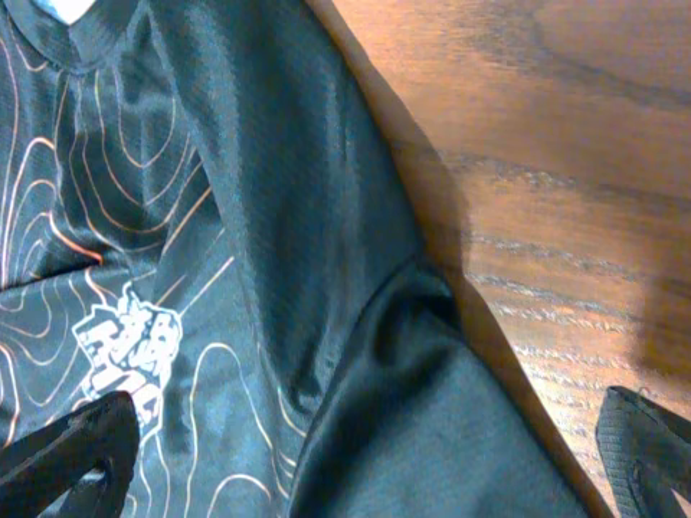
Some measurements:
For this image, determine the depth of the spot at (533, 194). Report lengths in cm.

Estimated at 11.5 centimeters.

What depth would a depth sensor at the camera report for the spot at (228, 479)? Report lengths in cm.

About 17.2 centimeters from the camera.

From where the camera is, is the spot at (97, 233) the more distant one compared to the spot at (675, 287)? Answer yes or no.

Yes

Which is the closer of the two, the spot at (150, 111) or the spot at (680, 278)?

The spot at (680, 278) is closer to the camera.

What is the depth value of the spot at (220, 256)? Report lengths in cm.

The camera is 16.6 centimeters from the spot at (220, 256).

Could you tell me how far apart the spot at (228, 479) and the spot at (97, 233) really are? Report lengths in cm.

Around 11.2 centimeters.

